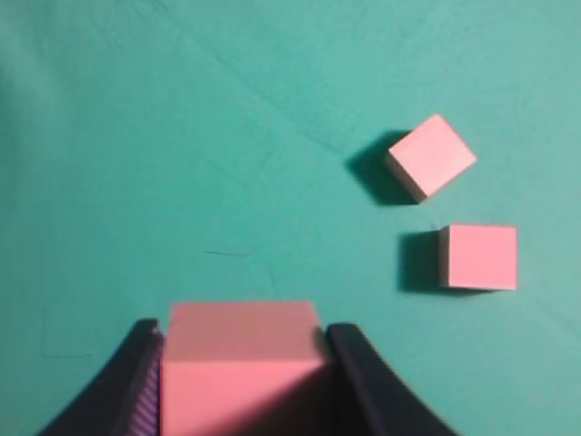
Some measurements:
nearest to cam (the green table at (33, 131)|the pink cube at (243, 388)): the pink cube
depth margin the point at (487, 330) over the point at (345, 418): 22.8 centimetres
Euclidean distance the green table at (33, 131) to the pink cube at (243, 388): 30.4 centimetres
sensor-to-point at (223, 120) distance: 34.9 centimetres
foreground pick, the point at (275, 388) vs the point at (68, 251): the point at (275, 388)
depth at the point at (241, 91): 35.0 centimetres
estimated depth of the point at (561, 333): 32.4 centimetres
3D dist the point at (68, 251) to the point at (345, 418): 28.2 centimetres
